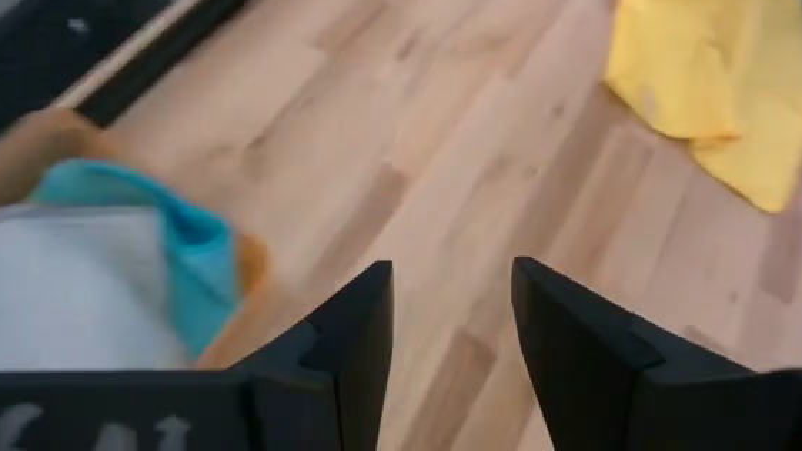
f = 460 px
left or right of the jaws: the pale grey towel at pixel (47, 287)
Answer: Easy: left.
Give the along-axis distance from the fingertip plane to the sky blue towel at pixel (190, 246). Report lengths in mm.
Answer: About 157 mm, forward only.
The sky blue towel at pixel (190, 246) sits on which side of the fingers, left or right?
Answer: Left.
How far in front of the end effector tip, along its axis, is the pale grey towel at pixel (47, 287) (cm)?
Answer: 12.7 cm ahead.
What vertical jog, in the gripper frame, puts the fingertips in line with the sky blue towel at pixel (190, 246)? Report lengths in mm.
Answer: The up/down offset of the sky blue towel at pixel (190, 246) from the tool axis, in the tool frame, is 67 mm down.
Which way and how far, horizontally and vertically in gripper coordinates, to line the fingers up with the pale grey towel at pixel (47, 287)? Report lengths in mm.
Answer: Shift 213 mm to the left and 79 mm down.
